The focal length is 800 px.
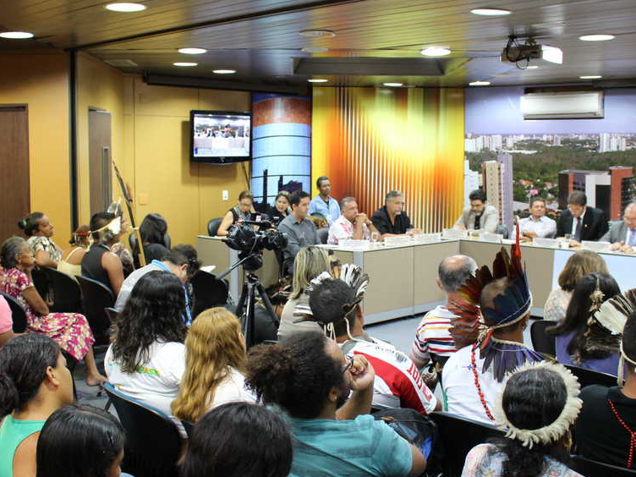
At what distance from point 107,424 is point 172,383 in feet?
4.44

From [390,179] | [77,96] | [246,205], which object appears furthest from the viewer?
[390,179]

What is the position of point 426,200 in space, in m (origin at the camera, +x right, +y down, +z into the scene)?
(1.64, -0.57, 12.09)

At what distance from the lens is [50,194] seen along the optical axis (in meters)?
7.74

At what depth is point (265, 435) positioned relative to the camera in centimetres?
158

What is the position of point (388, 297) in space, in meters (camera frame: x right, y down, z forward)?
(0.71, 0.59, 8.01)

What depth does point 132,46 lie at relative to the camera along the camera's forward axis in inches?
291

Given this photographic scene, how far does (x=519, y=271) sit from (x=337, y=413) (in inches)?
36.5

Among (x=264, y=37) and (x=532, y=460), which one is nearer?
(x=532, y=460)

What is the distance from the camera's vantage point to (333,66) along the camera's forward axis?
31.3ft

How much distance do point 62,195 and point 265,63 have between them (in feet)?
8.96

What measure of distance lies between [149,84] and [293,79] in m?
1.92

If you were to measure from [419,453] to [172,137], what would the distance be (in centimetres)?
884

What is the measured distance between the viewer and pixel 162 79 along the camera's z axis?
10224mm

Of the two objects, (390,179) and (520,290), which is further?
(390,179)

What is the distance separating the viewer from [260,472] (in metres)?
1.55

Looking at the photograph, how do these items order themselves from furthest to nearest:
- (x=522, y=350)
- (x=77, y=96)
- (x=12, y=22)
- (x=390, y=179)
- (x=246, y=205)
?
(x=390, y=179)
(x=246, y=205)
(x=77, y=96)
(x=12, y=22)
(x=522, y=350)

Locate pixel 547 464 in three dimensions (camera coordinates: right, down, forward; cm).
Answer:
(57, 56, 198)

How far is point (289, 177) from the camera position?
11.4m

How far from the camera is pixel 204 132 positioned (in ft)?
35.4

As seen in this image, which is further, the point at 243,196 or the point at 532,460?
the point at 243,196

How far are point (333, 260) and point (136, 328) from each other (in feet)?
4.93

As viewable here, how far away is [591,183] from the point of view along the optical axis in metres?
11.0
